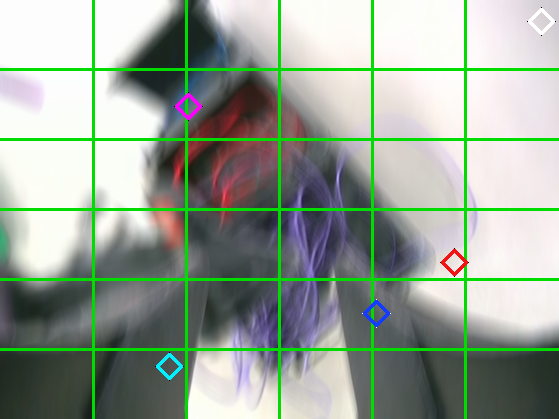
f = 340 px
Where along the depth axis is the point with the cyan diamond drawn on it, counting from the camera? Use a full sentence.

The point with the cyan diamond drawn on it appears at a camera distance of 9.4 centimetres.

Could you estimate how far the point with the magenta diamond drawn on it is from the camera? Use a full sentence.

The point with the magenta diamond drawn on it appears at a camera distance of 33.1 centimetres.

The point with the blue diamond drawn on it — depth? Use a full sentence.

Relative to the camera, the point with the blue diamond drawn on it sits at a depth of 8.9 centimetres.

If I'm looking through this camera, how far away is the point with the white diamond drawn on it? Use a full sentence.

The distance from the camera to the point with the white diamond drawn on it is 30.5 centimetres.

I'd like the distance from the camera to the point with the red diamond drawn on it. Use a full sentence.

Along the camera's viewing axis, the point with the red diamond drawn on it is 30.0 centimetres out.

